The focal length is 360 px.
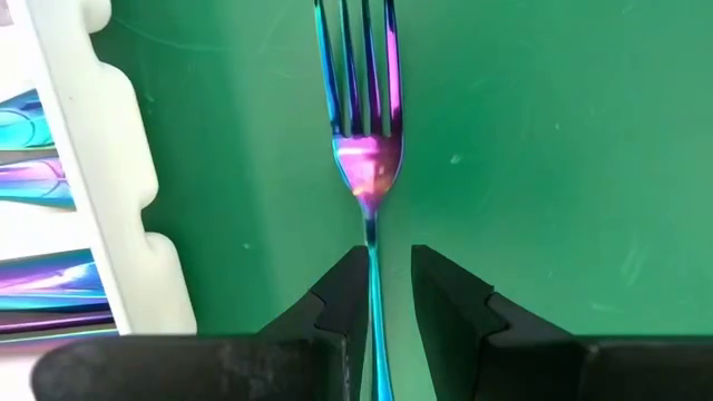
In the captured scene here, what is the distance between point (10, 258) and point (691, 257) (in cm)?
26.5

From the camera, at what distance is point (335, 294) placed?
7.3cm

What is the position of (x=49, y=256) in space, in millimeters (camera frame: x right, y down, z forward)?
(-119, 20, 137)

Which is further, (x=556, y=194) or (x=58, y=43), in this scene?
(x=556, y=194)

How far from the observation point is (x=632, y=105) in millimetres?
129

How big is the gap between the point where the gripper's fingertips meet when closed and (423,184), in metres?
0.04

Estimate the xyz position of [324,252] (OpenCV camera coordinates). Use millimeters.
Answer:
(-15, 20, 152)

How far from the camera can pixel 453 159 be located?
0.14 meters

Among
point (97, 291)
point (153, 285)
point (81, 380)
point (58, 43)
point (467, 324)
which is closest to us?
point (81, 380)

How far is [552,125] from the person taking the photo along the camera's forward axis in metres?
0.13

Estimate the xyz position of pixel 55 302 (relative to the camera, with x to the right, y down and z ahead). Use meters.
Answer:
(-0.123, 0.040, 0.144)

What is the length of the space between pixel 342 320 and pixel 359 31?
0.10m

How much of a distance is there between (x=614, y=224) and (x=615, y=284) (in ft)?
0.09

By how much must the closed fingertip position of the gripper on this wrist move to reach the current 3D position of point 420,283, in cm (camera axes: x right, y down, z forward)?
(0.6, 0.2, -1.6)

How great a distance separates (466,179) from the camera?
0.14 meters

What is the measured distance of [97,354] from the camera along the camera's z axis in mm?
34

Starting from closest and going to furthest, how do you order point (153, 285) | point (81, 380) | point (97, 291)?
1. point (81, 380)
2. point (153, 285)
3. point (97, 291)

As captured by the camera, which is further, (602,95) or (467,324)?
(602,95)

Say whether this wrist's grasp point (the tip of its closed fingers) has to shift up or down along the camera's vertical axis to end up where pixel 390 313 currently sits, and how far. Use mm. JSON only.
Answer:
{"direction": "down", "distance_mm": 28}

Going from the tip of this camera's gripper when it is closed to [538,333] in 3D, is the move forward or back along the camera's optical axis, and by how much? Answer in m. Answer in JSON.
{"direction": "back", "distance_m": 0.050}

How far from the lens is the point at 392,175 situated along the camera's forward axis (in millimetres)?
134

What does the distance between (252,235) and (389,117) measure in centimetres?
7.5

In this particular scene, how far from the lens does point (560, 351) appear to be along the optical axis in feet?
0.14

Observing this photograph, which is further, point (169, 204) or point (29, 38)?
point (169, 204)

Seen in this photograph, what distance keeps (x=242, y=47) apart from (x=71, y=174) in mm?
76

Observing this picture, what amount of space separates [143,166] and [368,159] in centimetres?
8.1

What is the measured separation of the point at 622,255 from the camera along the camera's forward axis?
0.14 m
